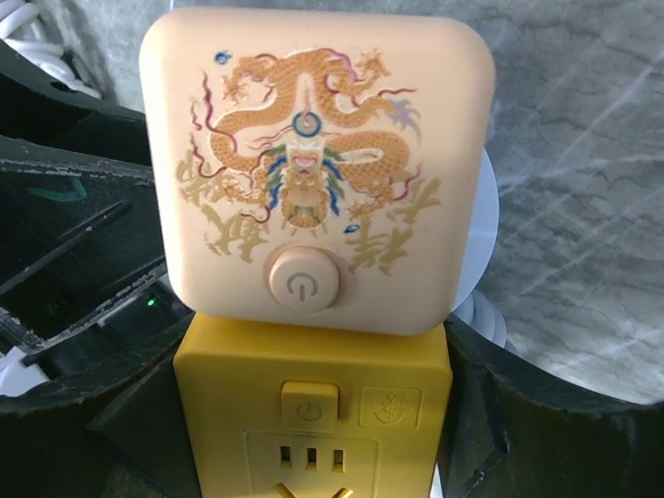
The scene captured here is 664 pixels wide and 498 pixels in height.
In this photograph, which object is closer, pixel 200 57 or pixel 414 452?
pixel 200 57

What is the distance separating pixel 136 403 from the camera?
7.9 centimetres

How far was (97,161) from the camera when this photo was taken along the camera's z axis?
13.2 cm

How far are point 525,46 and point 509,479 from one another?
0.11 m

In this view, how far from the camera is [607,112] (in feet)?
0.39

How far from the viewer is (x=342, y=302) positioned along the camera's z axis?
85 millimetres

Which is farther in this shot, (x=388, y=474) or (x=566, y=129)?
(x=566, y=129)

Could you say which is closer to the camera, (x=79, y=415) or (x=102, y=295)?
(x=79, y=415)

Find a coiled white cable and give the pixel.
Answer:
(7, 6)

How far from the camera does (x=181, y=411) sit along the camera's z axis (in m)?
0.10

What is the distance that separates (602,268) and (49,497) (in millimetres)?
155

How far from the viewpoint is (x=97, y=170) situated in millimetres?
129

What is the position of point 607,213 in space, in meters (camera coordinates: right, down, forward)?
(0.084, -0.011, 0.134)

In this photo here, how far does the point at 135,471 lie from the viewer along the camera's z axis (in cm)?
7.9

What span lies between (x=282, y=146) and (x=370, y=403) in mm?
55

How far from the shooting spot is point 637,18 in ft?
0.34

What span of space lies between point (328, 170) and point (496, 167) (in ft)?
0.32

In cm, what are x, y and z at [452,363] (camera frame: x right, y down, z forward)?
(2.6, 2.5, 9.5)
